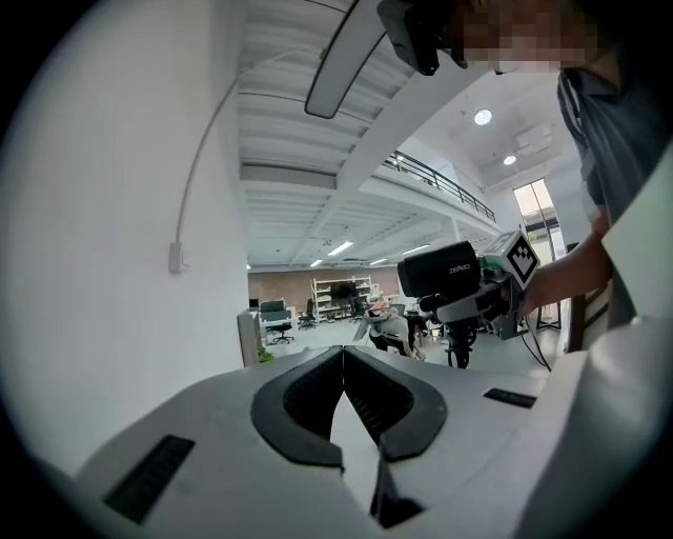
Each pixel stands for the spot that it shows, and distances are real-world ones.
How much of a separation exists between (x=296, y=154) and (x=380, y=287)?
5382 mm

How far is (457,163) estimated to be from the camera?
418.8 centimetres

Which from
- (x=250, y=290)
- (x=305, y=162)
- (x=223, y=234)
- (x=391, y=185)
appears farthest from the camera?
(x=250, y=290)

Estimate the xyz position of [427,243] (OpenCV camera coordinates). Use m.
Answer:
(2.894, -0.864, 4.716)

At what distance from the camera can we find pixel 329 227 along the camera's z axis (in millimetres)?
3447

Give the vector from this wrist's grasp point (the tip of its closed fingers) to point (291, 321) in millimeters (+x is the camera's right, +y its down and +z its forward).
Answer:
(-1245, 1321, 3936)

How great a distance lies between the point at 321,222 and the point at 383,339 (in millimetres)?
2131

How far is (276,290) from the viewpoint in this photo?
17.986 ft

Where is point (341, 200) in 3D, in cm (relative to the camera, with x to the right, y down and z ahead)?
(4.2, -91.9, 198.7)

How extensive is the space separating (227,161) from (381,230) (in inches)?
143.76

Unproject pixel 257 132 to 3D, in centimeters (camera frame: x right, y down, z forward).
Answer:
(-70.0, -119.7, 102.7)

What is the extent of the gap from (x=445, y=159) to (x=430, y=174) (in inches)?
85.16

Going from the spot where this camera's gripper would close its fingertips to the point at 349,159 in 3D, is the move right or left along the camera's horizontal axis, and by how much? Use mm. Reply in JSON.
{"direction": "right", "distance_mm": 117}

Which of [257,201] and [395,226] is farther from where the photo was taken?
[395,226]

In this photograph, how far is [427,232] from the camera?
170.45 inches

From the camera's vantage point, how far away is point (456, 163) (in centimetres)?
417.2

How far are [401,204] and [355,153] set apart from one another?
3.656ft

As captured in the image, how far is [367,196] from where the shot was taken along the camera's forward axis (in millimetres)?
1928

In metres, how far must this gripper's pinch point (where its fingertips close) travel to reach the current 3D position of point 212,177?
1.034

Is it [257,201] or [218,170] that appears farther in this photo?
[257,201]

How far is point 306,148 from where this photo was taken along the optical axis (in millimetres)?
1344

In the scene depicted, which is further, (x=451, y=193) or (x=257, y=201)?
(x=451, y=193)

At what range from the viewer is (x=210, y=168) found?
60.1 cm

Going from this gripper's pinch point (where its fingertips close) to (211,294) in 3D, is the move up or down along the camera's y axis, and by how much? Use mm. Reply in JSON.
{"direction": "down", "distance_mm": 75}

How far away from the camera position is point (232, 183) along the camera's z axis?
111.5 centimetres

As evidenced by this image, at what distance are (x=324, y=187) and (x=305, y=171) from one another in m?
0.301

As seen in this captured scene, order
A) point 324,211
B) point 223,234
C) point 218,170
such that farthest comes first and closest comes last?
point 324,211 → point 223,234 → point 218,170
